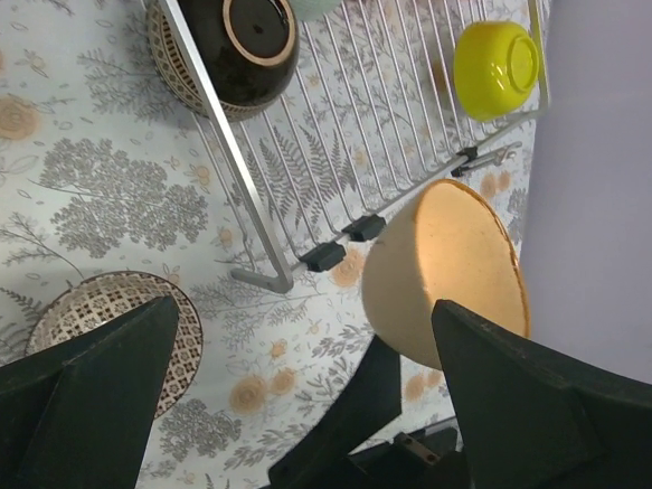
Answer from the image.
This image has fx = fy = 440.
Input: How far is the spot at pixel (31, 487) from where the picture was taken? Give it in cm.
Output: Around 7.1 cm.
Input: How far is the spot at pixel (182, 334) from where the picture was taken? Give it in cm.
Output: Around 33.7 cm.
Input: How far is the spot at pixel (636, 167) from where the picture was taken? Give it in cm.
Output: Around 64.3 cm.
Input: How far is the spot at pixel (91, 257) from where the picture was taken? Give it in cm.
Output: Around 33.0 cm.
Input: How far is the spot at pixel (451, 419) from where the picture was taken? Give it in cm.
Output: Around 65.6 cm.
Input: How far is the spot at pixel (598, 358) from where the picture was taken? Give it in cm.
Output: Around 67.9 cm.
